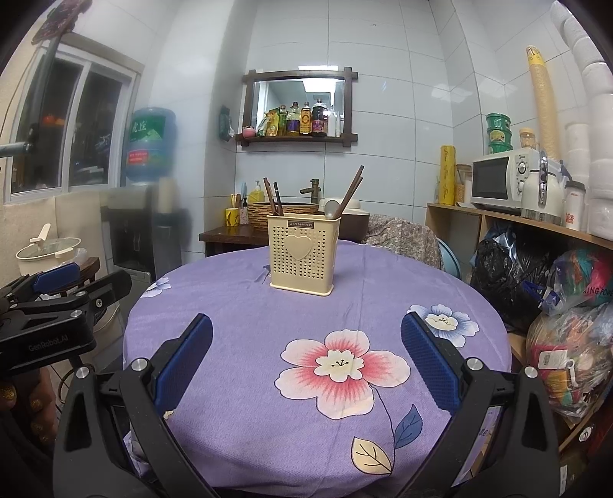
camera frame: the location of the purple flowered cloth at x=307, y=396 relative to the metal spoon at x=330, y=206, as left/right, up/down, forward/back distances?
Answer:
1.9 inches left / 9.6 inches down / 10.5 inches back
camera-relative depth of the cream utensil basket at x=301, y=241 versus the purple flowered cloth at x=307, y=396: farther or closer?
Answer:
farther
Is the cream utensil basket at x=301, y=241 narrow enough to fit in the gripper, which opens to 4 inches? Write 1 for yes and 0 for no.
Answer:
0
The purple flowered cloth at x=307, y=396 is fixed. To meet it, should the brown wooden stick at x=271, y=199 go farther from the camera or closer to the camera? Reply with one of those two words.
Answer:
closer
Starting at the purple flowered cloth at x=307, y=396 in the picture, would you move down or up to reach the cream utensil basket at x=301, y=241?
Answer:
up
